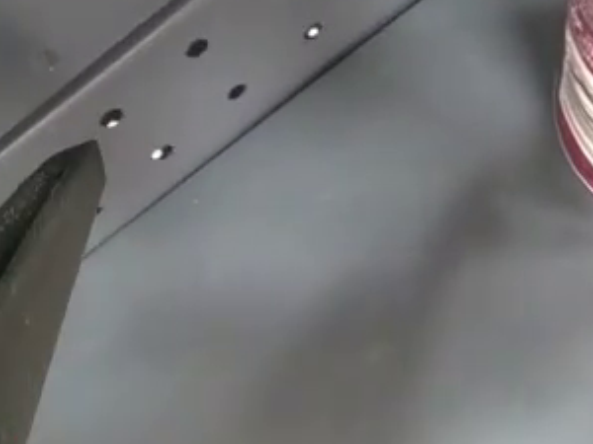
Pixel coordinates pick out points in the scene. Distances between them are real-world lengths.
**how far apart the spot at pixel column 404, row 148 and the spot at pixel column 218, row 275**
I get 0.060m.

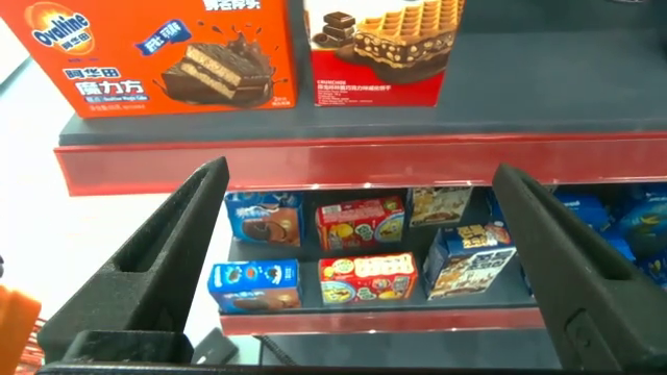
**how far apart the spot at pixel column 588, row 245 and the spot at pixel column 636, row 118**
I get 0.236m.

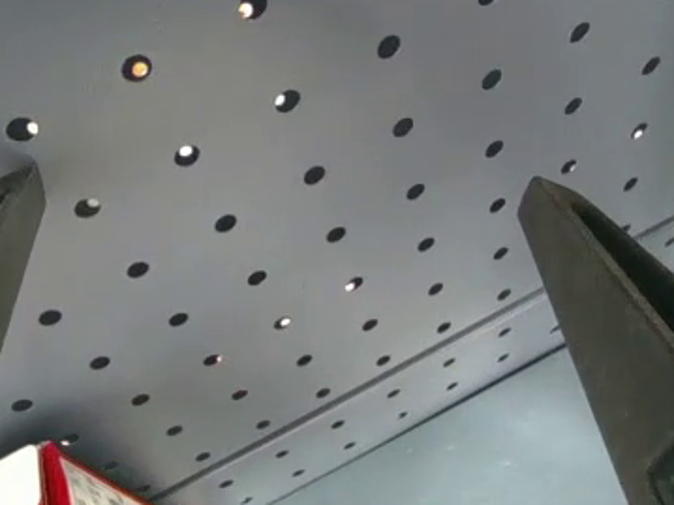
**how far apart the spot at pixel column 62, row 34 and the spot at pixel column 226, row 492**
I get 0.199m.

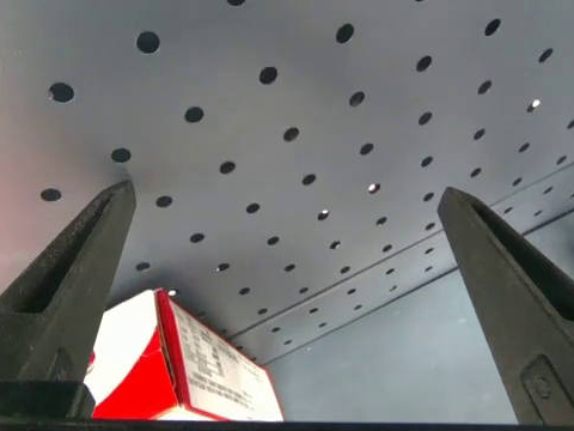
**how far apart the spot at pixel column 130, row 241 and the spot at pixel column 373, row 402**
I get 0.172m.

